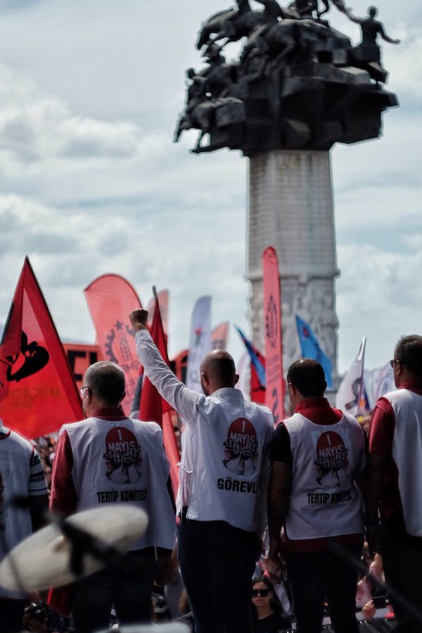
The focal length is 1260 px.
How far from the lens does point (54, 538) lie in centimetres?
404

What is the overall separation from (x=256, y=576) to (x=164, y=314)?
7835 mm

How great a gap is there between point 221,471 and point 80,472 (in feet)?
2.12

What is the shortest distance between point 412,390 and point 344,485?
556 mm

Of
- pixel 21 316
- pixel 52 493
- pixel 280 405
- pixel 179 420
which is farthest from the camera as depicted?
pixel 179 420

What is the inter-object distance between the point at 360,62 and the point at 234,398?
19.3 metres

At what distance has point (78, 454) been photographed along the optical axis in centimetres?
537

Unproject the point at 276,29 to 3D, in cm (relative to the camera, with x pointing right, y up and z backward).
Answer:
(122, 532, -2329)

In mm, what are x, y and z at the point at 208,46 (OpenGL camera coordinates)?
(-40, 5156, -24038)

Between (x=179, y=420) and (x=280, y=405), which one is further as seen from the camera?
(x=179, y=420)

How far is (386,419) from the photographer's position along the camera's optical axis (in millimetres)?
5738

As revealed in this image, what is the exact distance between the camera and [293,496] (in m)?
5.63

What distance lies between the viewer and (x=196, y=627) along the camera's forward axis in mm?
5658

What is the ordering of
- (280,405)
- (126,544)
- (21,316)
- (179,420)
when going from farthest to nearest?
1. (179,420)
2. (280,405)
3. (21,316)
4. (126,544)

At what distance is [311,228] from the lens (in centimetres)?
2466

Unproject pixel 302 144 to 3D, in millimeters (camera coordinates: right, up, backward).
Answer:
(1772, 3335, -24354)

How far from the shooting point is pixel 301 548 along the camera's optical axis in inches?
220

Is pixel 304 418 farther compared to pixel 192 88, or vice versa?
pixel 192 88

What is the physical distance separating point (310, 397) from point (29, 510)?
1370 millimetres

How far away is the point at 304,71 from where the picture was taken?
2366 cm

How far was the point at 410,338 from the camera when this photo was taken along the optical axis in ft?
19.4

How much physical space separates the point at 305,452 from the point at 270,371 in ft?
21.4
